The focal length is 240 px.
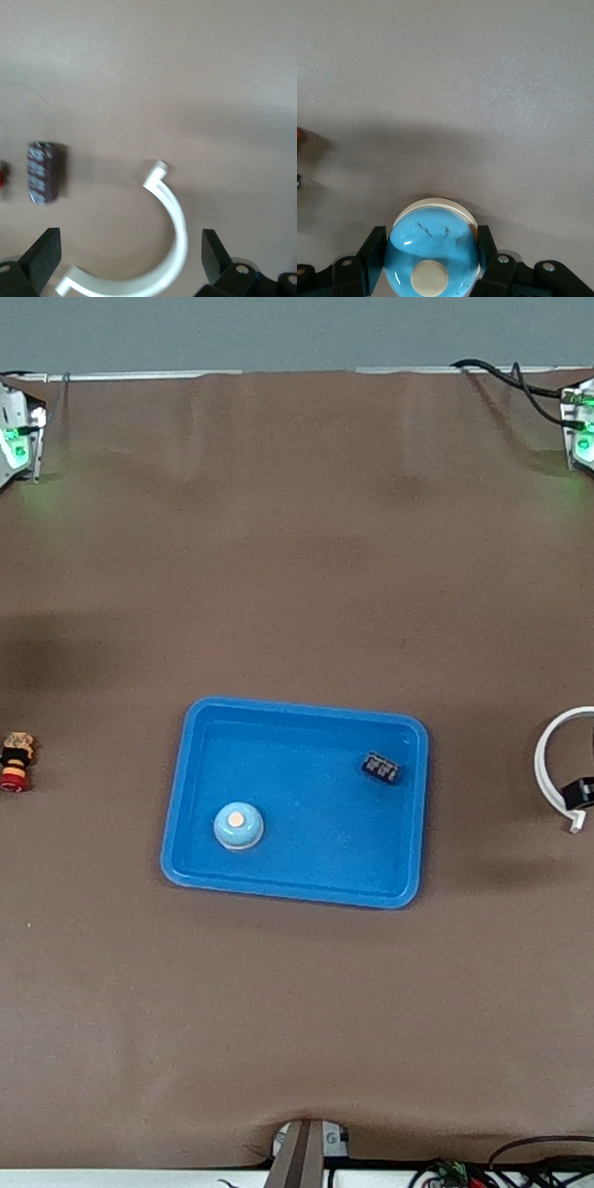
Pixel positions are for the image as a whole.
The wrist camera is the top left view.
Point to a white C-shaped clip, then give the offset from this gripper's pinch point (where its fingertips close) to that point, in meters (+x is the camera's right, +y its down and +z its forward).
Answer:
(172, 213), offset (0.036, 0.001, 0.077)

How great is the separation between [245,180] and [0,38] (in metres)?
0.289

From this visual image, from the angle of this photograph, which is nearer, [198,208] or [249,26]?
[249,26]

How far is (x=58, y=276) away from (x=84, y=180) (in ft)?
0.457

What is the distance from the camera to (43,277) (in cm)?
12.4

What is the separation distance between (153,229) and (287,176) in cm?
15.5

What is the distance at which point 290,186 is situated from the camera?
0.250 meters

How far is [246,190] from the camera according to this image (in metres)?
0.255

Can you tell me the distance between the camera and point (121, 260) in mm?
287

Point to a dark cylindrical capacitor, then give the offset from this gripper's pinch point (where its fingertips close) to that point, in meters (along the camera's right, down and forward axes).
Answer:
(44, 172), offset (-0.093, -0.040, 0.075)

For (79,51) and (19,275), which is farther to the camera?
(79,51)

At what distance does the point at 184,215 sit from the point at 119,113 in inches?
5.17

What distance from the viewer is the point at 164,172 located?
232 millimetres

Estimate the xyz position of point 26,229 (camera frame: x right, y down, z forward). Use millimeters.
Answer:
(-149, 99, 288)

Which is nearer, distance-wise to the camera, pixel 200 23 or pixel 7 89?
pixel 200 23

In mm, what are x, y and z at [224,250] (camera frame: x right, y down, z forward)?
(39, 52, 122)

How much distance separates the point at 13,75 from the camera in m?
0.245

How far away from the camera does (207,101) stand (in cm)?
23.6

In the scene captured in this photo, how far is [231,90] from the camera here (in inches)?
9.15
